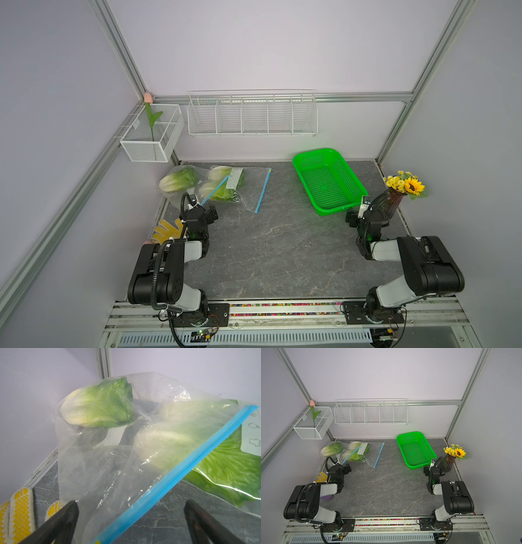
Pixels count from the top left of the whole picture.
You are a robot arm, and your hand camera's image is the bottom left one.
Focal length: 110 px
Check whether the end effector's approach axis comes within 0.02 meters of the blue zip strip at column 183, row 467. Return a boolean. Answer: False
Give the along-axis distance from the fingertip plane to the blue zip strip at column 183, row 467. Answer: That'd be 1.0 inches.
